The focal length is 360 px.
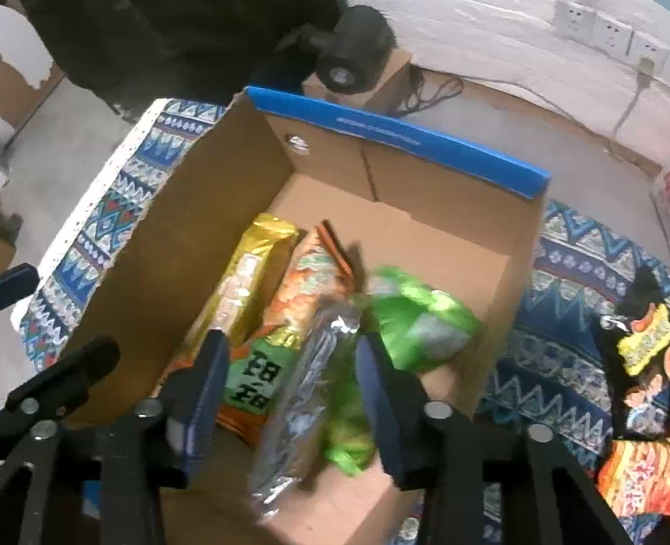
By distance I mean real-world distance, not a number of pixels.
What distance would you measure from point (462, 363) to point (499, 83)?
762mm

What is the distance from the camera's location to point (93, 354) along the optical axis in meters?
0.116

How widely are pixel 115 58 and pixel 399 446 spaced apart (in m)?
0.687

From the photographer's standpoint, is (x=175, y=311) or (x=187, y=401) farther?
(x=175, y=311)

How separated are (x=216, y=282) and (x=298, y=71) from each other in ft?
2.045

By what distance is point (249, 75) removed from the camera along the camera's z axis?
668mm

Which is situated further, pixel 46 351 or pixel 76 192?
pixel 76 192

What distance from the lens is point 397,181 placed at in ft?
0.817

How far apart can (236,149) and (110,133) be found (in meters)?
1.147

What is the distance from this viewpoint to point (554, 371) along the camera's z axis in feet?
0.703

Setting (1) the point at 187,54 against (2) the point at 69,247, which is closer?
(2) the point at 69,247

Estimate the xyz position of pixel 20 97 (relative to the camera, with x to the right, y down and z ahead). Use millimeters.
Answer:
(-1959, -1102, 1399)

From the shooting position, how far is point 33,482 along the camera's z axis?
4.3 cm

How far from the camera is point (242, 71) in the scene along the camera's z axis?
64.7 cm

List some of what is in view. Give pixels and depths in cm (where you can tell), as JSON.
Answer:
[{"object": "silver packet", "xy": [306, 400]}, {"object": "green bag", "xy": [417, 324]}, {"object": "cardboard box", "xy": [428, 150], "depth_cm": 19.7}]

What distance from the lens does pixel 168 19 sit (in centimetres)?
44.2

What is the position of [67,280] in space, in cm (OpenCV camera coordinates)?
(-30.3, 1.3, 32.7)

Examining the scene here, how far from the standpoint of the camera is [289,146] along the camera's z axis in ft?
0.931
